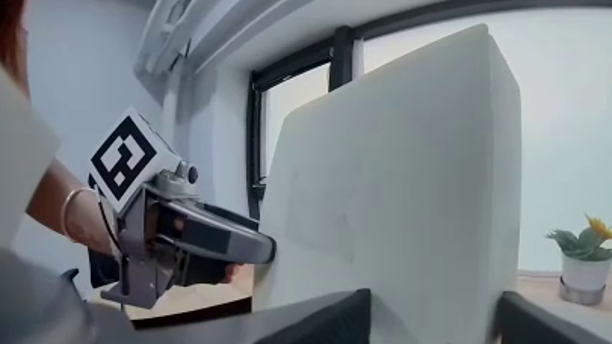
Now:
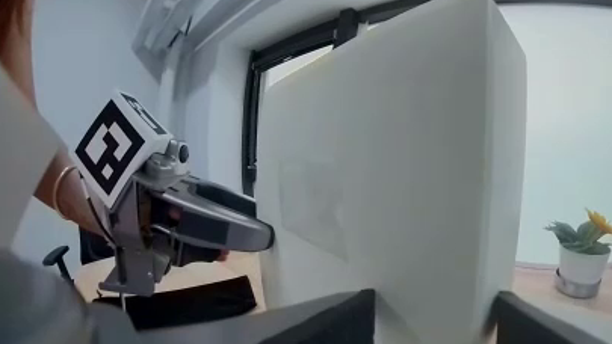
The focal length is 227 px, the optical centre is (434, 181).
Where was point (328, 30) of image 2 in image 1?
[325, 49]
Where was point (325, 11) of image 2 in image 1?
[321, 30]
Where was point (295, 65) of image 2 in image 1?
[297, 87]
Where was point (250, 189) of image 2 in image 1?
[255, 208]
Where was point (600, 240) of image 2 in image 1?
[603, 246]
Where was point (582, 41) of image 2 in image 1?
[575, 44]
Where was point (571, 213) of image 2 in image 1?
[572, 221]
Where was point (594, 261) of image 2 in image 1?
[597, 268]
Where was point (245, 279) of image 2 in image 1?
[249, 300]
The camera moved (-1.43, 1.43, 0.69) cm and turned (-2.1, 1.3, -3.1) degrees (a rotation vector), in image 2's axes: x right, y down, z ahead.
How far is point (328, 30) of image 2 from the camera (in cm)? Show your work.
Match in image 1: (325, 49)
Lens distortion: too large to triangulate
Depth ≈ 109.0 cm
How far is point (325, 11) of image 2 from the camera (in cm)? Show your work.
Match in image 1: (321, 30)
Lens distortion: too large to triangulate
Depth ≈ 100.1 cm
